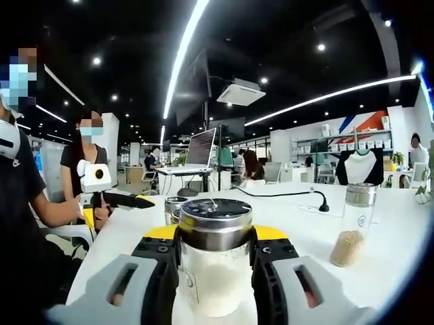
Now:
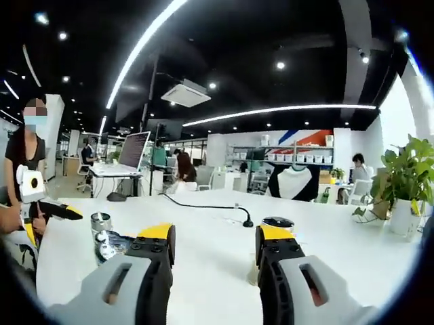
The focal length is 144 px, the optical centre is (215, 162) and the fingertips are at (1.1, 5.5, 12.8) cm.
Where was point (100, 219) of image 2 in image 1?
[176, 201]
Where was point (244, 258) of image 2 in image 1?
[324, 241]
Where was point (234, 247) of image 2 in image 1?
[313, 231]
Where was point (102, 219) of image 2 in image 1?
[178, 201]
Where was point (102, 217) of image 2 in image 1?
[177, 199]
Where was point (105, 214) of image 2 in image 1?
[180, 198]
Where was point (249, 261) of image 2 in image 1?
[332, 243]
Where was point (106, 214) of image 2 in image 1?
[181, 198]
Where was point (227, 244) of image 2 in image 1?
[306, 228]
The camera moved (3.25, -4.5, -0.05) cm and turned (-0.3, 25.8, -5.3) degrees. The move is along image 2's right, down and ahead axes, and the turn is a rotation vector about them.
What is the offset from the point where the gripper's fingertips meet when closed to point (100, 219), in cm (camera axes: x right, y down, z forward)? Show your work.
In image 1: (176, 201)
Lens distortion: too large to triangulate
Depth ~ 17.4 cm
Right of the camera ~ -20.0 cm
Down from the camera ~ 10.1 cm
Offset = (right, down, depth) - fingertips = (-20.0, 10.1, 17.4) - (1.1, 5.5, 12.8) = (-21.1, 4.6, 4.6) cm
Between the fingers? no
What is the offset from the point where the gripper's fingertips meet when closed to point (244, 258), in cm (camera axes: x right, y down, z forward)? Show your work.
In image 1: (324, 241)
Lens distortion: too large to triangulate
Depth ~ 25.7 cm
Right of the camera ~ 6.3 cm
Down from the camera ~ 21.1 cm
Offset = (right, down, depth) - fingertips = (6.3, 21.1, 25.7) - (1.1, 5.5, 12.8) = (5.2, 15.6, 12.9) cm
Between the fingers? no
